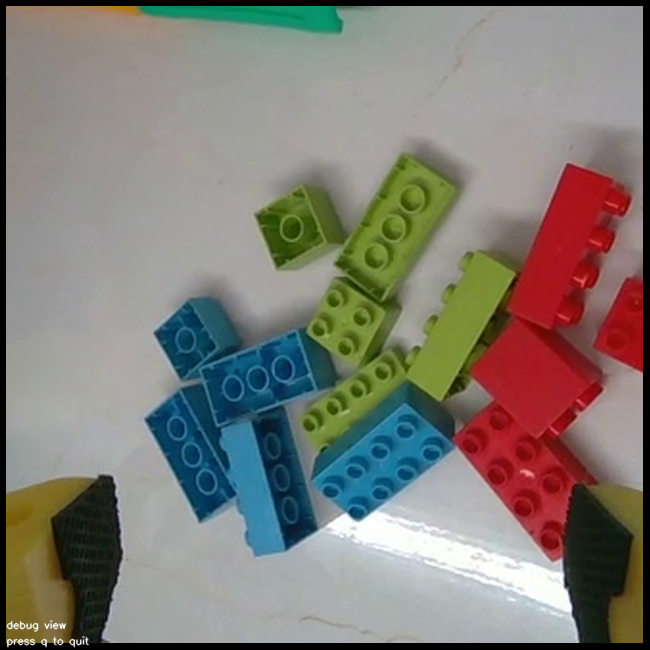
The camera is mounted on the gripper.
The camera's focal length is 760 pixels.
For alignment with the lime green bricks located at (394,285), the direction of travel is right.
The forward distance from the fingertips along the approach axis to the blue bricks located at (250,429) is 21.5 centimeters.
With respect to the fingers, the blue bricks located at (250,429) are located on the left.
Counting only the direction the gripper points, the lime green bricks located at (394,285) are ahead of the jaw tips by 23.4 centimeters.
